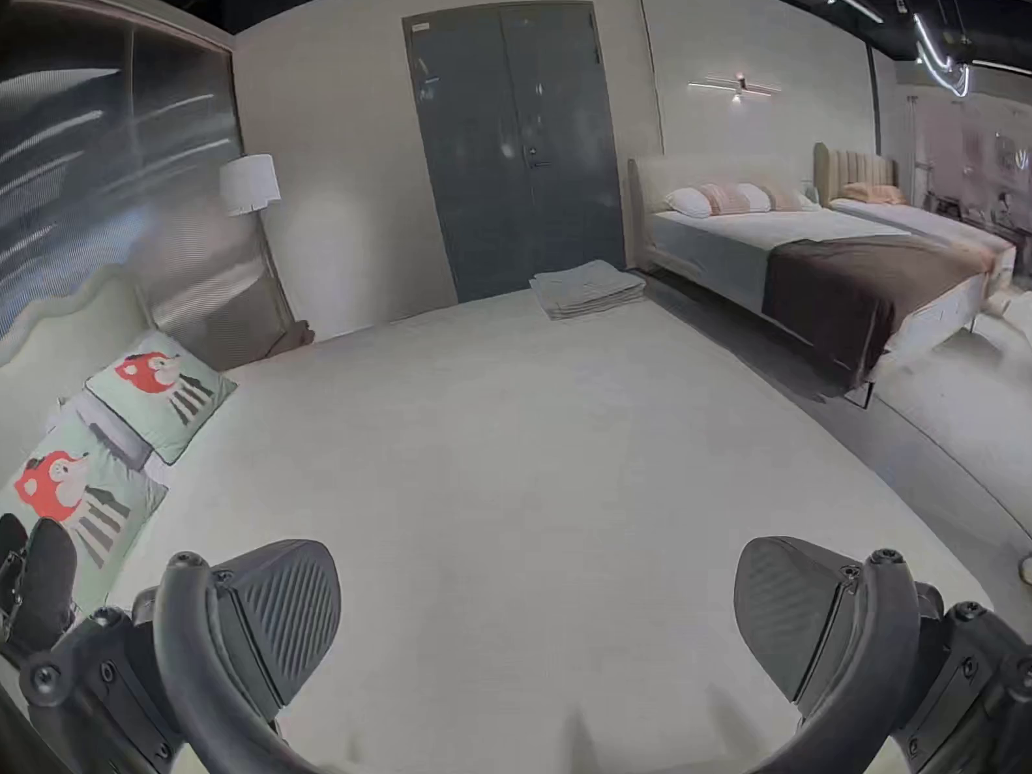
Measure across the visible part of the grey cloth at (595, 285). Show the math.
Real span: about 32.2 cm
Edge pixels: (539, 299), (638, 275)
Span in pixels = sqrt((638 - 539)^2 + (299 - 275)^2) = 102 px
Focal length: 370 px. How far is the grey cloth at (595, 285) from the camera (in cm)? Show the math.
Depth = focal length * real span / span in pixels = 370 * 32.2 / 102 = 116.8 cm
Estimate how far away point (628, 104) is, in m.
2.419
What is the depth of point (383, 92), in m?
2.016
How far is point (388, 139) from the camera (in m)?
2.184
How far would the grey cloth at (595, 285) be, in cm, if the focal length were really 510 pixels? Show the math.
Depth = focal length * real span / span in pixels = 510 * 32.2 / 102 = 161.0 cm
